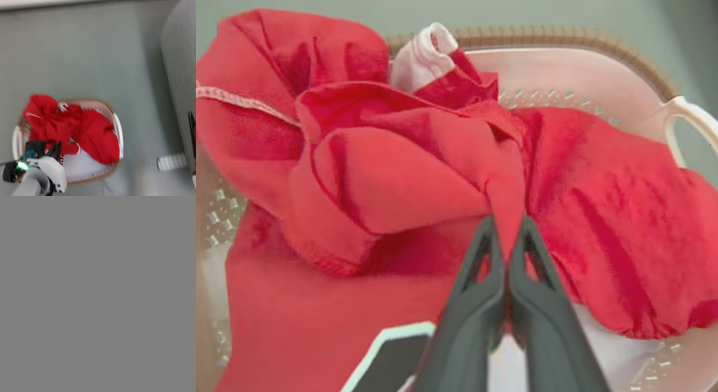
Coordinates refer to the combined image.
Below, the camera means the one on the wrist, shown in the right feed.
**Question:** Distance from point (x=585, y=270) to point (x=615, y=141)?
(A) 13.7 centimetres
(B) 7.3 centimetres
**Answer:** B

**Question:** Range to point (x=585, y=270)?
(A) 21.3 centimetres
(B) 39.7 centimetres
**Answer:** A

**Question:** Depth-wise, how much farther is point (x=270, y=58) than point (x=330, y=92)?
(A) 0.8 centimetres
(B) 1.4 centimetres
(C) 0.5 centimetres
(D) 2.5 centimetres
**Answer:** D

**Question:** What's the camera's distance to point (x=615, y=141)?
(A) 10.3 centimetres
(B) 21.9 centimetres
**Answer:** B

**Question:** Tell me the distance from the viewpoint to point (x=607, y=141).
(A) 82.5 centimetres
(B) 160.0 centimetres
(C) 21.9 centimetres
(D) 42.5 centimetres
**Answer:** C

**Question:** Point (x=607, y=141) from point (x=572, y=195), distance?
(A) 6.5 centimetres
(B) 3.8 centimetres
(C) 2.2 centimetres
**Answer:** B

